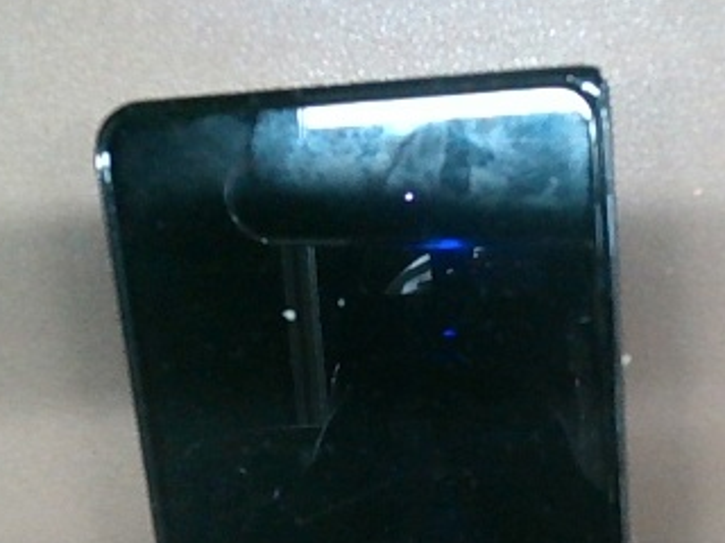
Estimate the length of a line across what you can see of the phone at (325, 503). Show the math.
Real size ≈ 6.9 cm
Opposite edges: (153, 512), (621, 488)
Size in the image = √((621 − 153)² + (512 − 488)²) = 469 px
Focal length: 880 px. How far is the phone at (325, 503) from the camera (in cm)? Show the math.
Distance from the camera = focal length × real size / size in the image = 880 × 6.9 / 469 = 12.9 cm
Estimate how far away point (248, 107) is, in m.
0.116
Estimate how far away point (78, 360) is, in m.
0.138
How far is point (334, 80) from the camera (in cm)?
12.9
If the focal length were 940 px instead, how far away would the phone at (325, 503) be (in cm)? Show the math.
Distance from the camera = focal length × real size / size in the image = 940 × 6.9 / 469 = 13.8 cm
